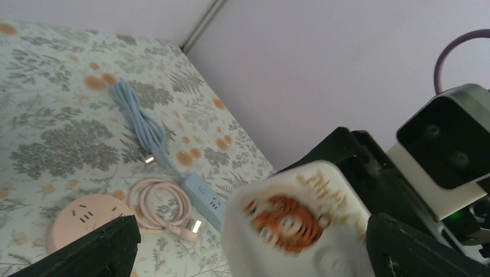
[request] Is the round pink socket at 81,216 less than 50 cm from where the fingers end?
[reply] Yes.
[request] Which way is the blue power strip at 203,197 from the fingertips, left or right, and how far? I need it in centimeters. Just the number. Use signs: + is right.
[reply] -9.0
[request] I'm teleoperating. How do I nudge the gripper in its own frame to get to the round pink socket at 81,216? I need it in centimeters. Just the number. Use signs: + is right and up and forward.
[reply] -22.0, -15.9, 17.5
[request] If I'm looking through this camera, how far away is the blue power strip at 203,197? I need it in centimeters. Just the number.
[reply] 48.9
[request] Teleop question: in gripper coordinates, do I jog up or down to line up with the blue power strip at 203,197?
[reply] down
